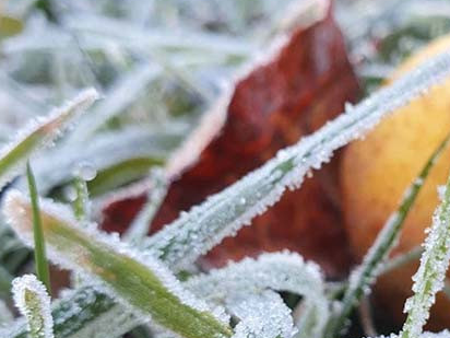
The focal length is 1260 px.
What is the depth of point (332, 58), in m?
0.28
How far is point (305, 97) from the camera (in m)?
0.27
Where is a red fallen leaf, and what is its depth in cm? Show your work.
Pixel: (255, 141)
Edges: (202, 259), (340, 32)
Apparent size = sqrt((340 - 202)^2 + (259 - 32)^2) = 266 px
True size: about 5.5 cm
Depth = focal length * true size / apparent size = 1260 * 5.5 / 266 = 26.1 cm
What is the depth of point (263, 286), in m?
0.21
